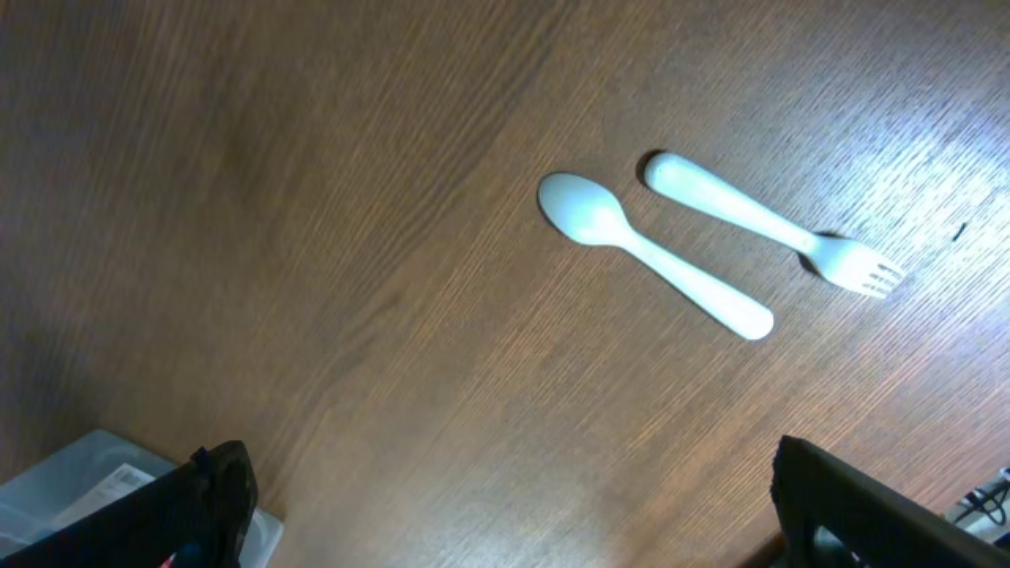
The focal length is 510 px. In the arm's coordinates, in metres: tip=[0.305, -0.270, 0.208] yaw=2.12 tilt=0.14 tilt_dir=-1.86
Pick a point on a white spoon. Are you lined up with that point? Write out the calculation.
White spoon: pixel (584, 212)
Going straight down, the gripper lands at: (537, 224)
Error right in the image ≈ 0.026 m
Error up in the image ≈ 0.010 m
Image right, in the arm's axes = (cos(yaw), sin(yaw)) = (cos(2.12), sin(2.12)) = (-0.522, 0.853)
Image up, in the arm's axes = (-sin(yaw), cos(yaw)) = (-0.853, -0.522)
Move = error right · image right + error up · image up = 0.026 · (-0.522, 0.853) + 0.010 · (-0.853, -0.522) = (-0.022, 0.017) m
Goal = tip + move = (0.305, -0.270) + (-0.022, 0.017) = (0.283, -0.253) m
Distance to move = √((-0.022)² + 0.017²) = 0.028 m
Lined up (within 0.02 m)? 0.028 ≥ 0.02, so no
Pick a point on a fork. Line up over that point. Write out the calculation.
Fork: pixel (849, 265)
Going straight down, the gripper lands at: (537, 224)
Error right in the image ≈ 0.171 m
Error up in the image ≈ -0.017 m
Image right, in the arm's axes = (cos(yaw), sin(yaw)) = (cos(2.12), sin(2.12)) = (-0.522, 0.853)
Image up, in the arm's axes = (-sin(yaw), cos(yaw)) = (-0.853, -0.522)
Move = error right · image right + error up · image up = 0.171 · (-0.522, 0.853) + (-0.017) · (-0.853, -0.522) = (-0.075, 0.155) m
Goal = tip + move = (0.305, -0.270) + (-0.075, 0.155) = (0.230, -0.115) m
Distance to move = √((-0.075)² + 0.155²) = 0.172 m
Lined up before moving (within 0.02 m)? 0.172 ≥ 0.02, so no
